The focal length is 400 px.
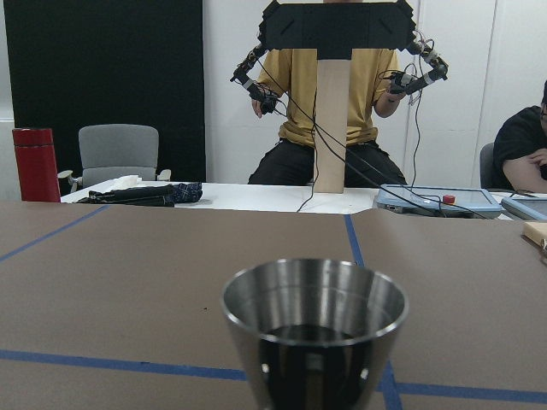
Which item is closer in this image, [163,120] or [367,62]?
[367,62]

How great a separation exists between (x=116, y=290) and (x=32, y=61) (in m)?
2.47

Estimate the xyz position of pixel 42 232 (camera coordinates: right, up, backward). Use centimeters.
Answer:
(-31.6, -3.5, -54.1)

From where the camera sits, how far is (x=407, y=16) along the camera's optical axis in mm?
1091

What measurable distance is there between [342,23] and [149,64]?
152.1 cm

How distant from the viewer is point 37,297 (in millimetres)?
367

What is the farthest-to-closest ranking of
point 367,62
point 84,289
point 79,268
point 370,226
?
point 367,62 → point 370,226 → point 79,268 → point 84,289

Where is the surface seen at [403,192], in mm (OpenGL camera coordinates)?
(364, 41, -1113)

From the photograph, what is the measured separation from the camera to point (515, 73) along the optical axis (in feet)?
7.54

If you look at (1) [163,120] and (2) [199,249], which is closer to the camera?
(2) [199,249]

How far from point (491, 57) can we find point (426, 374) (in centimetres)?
252.0

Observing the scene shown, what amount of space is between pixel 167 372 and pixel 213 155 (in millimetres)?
2345

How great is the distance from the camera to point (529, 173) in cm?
140.9

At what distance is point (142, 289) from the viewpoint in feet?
1.26

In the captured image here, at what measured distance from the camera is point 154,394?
24.7cm

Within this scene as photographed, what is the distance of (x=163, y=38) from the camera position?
7.396 feet

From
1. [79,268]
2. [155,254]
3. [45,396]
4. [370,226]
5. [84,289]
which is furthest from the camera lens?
[370,226]

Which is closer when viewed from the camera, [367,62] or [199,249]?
[199,249]

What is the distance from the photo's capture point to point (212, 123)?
8.189ft

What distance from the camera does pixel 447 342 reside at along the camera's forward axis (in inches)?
11.95

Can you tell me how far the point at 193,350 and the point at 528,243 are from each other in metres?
0.46

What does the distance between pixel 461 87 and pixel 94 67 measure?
2149mm

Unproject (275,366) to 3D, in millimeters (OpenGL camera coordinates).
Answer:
(1, -76, -190)
